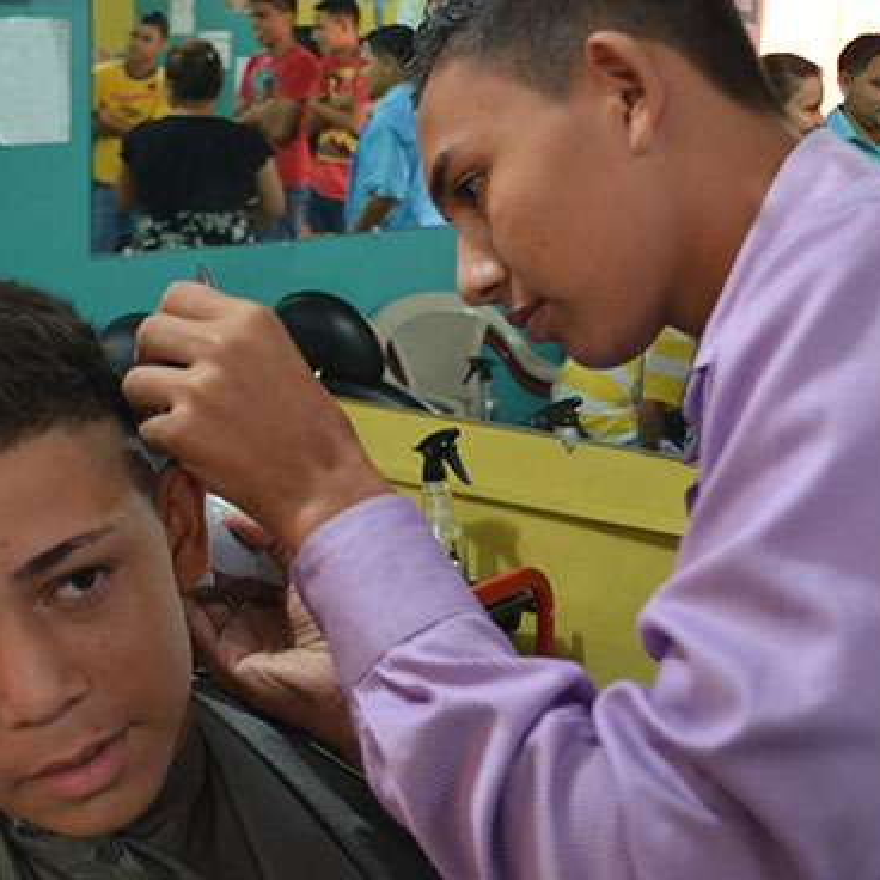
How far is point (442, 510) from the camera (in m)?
2.693
